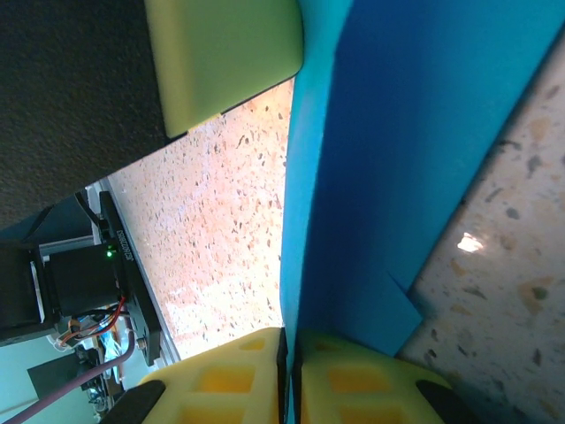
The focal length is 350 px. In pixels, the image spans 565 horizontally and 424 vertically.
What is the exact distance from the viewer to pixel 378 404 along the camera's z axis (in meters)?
0.06

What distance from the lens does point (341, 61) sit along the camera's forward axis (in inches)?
2.56

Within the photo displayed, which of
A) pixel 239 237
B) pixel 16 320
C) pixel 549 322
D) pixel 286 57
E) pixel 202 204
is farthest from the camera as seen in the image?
pixel 16 320

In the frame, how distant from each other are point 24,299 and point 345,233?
0.32 metres

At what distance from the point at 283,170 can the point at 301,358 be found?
5.0 centimetres

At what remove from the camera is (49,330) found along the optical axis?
0.30 metres

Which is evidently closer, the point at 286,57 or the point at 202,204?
the point at 286,57

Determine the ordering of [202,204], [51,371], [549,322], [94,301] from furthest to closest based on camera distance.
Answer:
[51,371] → [94,301] → [202,204] → [549,322]

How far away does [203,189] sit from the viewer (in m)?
0.15

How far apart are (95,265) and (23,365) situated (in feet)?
11.27

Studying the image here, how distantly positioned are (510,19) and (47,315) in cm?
36.7

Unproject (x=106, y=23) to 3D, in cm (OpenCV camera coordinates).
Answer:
(-2.5, -2.6, 4.8)

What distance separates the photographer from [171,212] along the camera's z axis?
20.2 centimetres

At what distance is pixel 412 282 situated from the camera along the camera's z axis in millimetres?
67

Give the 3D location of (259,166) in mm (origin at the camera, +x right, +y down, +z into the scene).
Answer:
(-7, -14, 110)

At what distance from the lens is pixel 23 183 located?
2.08 inches

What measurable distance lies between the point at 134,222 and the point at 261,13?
0.911 feet

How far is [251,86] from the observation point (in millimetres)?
65

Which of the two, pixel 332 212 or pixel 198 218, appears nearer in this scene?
pixel 332 212

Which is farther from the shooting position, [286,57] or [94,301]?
[94,301]

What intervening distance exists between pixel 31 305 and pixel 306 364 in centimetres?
31.2

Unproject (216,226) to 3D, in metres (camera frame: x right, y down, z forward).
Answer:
(-0.028, 0.006, 0.148)

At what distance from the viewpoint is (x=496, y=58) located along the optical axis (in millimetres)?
48
